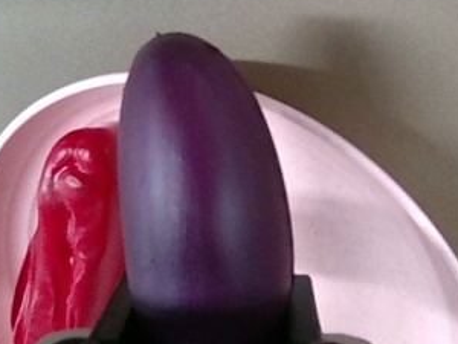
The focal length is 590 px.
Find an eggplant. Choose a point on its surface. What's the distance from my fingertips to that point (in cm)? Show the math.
Where the fingertips would meet: pixel (214, 330), depth ≈ 16.4 cm
Eggplant: pixel (202, 184), depth ≈ 11.7 cm
Forward = object depth - fingertip depth = 11.7 - 16.4 = -4.7 cm
Right of the fingertips ≈ 0.1 cm
Down from the fingertips ≈ -4.7 cm
Straight-line distance = √(forward² + right² + down²) = √((-4.7)² + 0.1² + (-4.7)²) = 6.6 cm
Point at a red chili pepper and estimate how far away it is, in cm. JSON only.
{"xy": [72, 268], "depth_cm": 19.8}
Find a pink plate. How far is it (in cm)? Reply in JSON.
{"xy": [394, 289], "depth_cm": 18.4}
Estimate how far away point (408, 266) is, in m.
0.18
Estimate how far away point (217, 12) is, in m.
0.19
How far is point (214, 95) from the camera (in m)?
0.12
